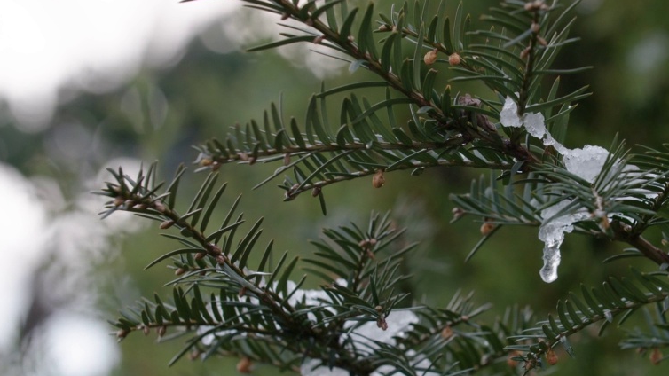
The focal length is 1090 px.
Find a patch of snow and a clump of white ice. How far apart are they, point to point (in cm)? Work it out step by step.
Patch of snow: pixel (555, 236), depth ≈ 49.3 cm
Clump of white ice: pixel (576, 165), depth ≈ 50.5 cm
Difference across the image ≈ 3.4 cm
Depth difference = 50.5 - 49.3 = 1.2 cm
Distance = sqrt(difference across the image^2 + depth difference^2) = sqrt(3.4^2 + 1.2^2) = 3.6 cm
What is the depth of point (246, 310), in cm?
52.7
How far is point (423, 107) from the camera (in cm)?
49.0
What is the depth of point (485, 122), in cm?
50.1
